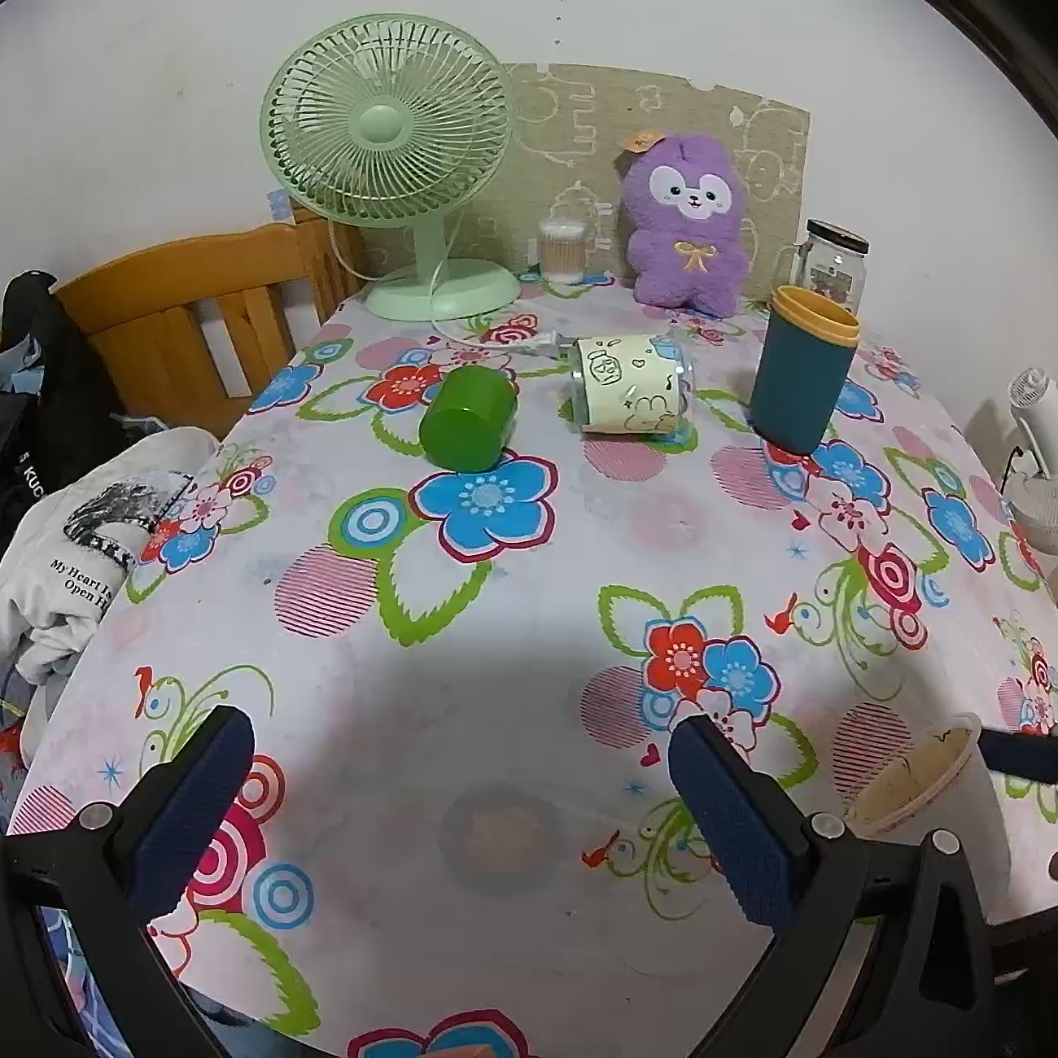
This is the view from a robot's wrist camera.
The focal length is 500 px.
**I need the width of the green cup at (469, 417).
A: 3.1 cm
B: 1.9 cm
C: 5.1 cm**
C

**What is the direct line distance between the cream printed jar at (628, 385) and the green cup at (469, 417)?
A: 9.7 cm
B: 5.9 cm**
A

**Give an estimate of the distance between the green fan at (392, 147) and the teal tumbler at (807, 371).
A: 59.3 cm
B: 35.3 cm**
B

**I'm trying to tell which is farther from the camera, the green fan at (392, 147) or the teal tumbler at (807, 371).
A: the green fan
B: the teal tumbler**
A

